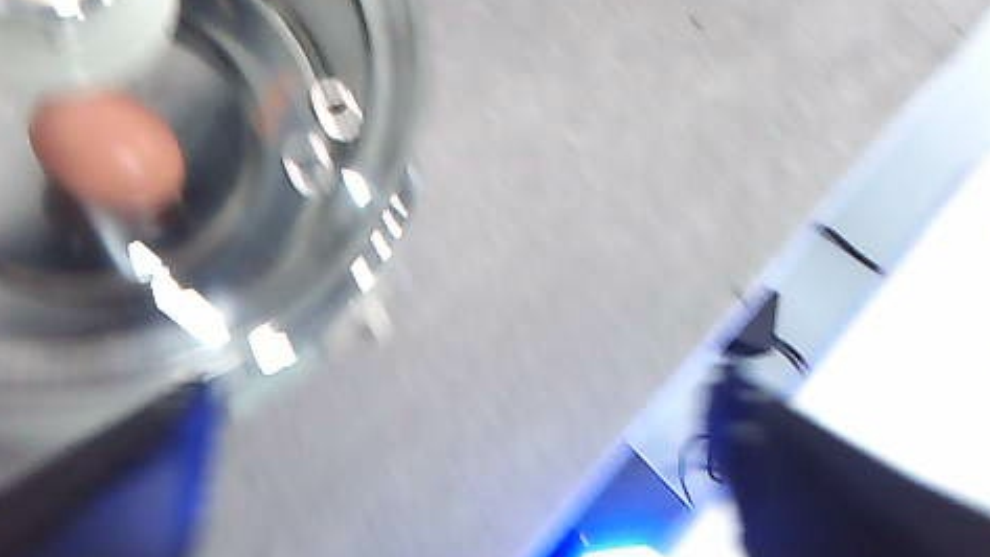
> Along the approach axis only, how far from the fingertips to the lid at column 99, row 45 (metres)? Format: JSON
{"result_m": 0.163}
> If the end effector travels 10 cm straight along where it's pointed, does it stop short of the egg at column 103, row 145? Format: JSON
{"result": true}
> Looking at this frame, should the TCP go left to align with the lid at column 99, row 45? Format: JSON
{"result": true}
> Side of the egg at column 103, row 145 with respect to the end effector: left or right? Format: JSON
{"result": "left"}
